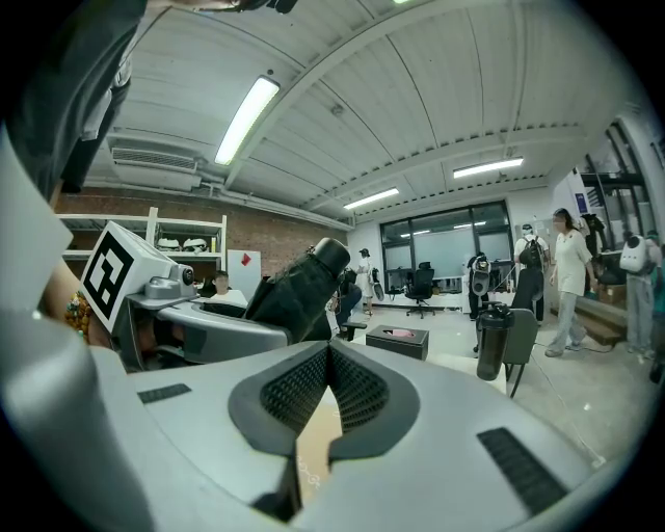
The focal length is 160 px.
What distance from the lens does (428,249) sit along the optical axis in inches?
154.80

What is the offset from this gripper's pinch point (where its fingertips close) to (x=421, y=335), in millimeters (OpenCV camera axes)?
(314, 191, 366)

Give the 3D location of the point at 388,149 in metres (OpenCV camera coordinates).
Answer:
(0.859, -1.777, 2.023)

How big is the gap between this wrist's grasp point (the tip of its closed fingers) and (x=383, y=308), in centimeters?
464.7

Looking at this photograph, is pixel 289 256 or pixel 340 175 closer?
pixel 340 175

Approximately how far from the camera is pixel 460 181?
2684mm

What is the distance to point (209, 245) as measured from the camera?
2.340m

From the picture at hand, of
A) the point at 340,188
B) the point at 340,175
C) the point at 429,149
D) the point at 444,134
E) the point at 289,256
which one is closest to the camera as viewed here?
the point at 444,134

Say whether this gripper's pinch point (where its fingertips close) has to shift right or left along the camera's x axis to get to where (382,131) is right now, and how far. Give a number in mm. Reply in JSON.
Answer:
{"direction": "right", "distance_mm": 688}

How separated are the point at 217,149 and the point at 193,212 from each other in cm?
119.9

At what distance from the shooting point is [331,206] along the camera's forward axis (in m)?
4.033

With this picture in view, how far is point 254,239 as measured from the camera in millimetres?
3042

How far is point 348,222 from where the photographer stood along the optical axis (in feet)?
16.277

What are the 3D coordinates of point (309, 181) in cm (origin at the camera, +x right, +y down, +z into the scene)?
(-46.2, -166.5, 290.9)

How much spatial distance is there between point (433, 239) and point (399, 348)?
4.348m

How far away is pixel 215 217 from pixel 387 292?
4608mm

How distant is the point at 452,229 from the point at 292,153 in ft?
13.546

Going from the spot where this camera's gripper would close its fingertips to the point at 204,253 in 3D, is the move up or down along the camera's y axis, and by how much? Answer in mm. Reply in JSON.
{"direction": "up", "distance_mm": 211}

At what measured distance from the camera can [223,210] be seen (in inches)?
101.77

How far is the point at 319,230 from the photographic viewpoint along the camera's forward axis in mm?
4472

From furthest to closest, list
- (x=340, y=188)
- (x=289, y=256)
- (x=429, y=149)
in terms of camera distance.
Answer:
1. (x=289, y=256)
2. (x=340, y=188)
3. (x=429, y=149)

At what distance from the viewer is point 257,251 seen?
2.432 metres

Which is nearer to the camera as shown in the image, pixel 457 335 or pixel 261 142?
pixel 261 142

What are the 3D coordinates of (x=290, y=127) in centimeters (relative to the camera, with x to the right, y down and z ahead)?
(-53.0, -174.1, 158.1)

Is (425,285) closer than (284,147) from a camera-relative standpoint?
No

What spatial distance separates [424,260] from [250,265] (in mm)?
4196

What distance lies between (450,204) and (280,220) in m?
4.289
